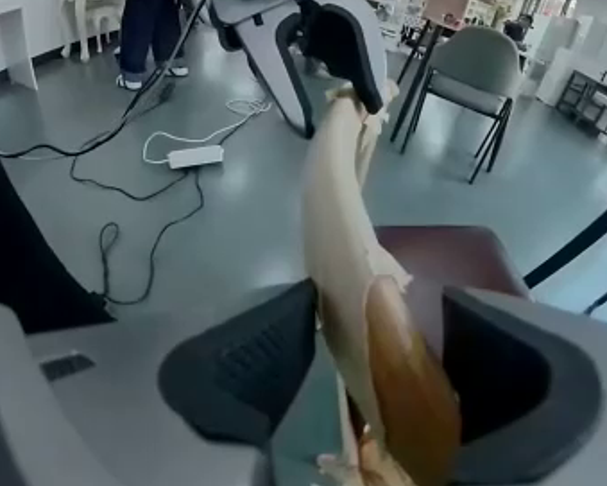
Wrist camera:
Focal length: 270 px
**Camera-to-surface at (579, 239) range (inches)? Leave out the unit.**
22.0

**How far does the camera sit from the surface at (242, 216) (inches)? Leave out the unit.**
42.9

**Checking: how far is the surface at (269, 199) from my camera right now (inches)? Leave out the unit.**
45.5

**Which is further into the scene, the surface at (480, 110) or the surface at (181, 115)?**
surface at (181, 115)

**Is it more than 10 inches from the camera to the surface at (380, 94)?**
no

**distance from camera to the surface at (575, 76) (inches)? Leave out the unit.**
91.4

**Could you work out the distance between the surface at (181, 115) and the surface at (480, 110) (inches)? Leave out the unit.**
68.1

